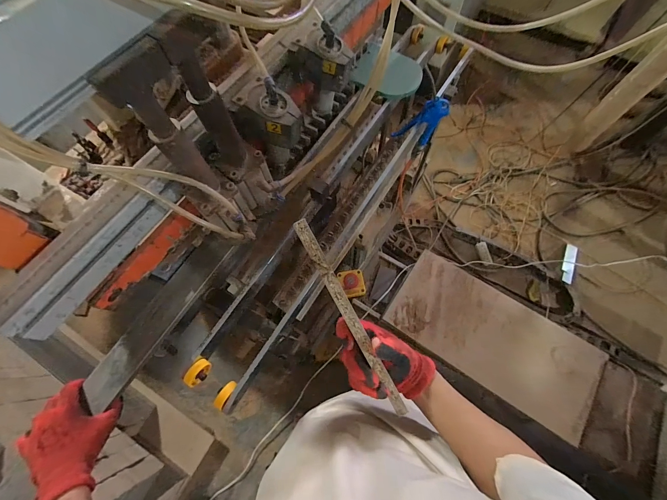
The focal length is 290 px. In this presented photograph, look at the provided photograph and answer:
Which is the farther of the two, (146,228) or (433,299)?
(433,299)

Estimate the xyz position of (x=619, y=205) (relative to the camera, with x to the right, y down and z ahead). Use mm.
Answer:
(1455, -225, 1463)

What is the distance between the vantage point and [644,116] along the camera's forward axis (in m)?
1.467

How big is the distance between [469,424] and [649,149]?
2.074 metres

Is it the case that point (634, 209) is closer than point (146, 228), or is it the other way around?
point (146, 228)

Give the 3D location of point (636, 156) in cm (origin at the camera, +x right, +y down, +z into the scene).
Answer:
(166.4, -51.2, 158.1)

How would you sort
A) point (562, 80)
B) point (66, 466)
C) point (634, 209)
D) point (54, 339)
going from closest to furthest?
1. point (66, 466)
2. point (54, 339)
3. point (634, 209)
4. point (562, 80)

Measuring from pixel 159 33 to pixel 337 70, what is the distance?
336mm

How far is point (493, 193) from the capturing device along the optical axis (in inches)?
64.25

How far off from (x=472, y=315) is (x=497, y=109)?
55.44 inches

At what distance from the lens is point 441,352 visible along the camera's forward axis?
1.118 metres

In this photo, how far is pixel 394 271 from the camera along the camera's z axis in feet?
4.080

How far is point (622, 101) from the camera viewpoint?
1192 millimetres

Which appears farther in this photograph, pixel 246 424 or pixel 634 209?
pixel 634 209

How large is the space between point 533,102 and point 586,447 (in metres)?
1.751

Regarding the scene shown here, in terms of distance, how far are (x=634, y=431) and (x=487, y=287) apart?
60.8 cm

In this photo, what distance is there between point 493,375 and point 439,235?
73.0cm

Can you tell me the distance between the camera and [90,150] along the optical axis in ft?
2.557

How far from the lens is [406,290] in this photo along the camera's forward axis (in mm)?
1198

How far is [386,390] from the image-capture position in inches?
14.34

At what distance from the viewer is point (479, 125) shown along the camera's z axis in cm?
182.6

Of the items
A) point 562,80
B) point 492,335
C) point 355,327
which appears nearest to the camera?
point 355,327

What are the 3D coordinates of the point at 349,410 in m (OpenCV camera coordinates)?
(0.026, 0.252, 0.451)
